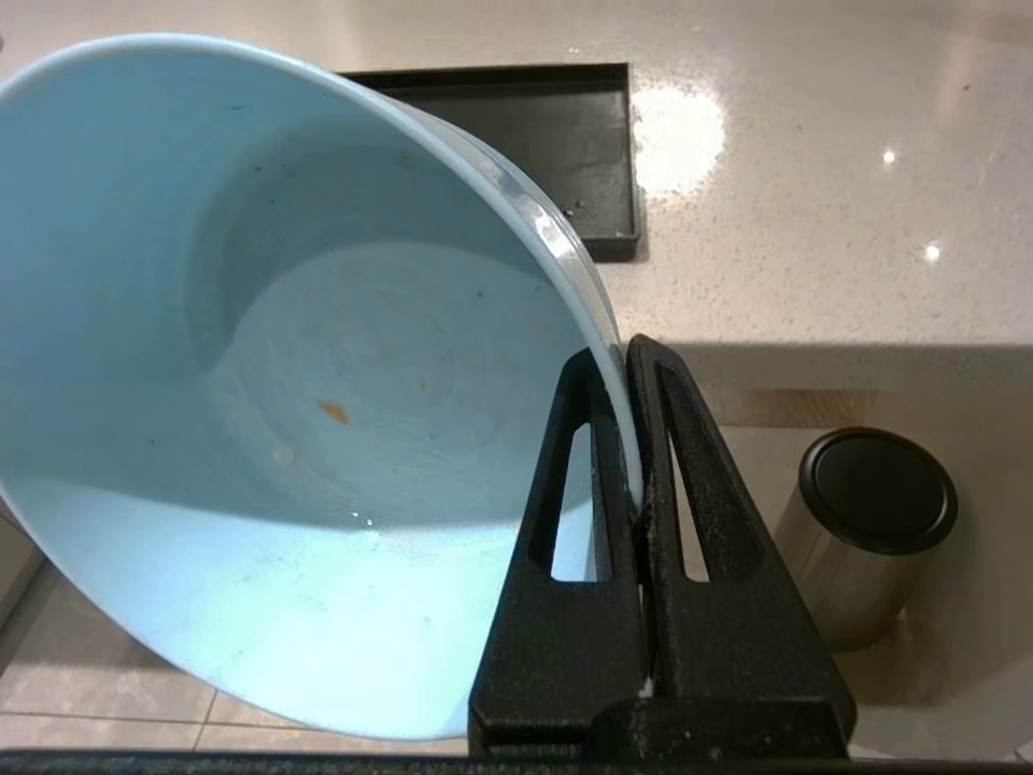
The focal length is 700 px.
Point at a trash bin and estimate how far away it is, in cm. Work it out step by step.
Pixel: (872, 504)
Opposite edges: (792, 496), (919, 575)
Size in the image = √((919 - 792)² + (575 - 496)²) = 150 px
Actual size ≈ 18.9 cm
Depth = focal length · actual size / size in the image = 700 · 18.9 / 150 = 88.2 cm
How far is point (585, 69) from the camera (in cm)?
57.0
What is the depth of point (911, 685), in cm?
105.9
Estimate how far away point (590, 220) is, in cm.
45.5
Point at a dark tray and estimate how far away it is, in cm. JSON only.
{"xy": [547, 111], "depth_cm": 54.8}
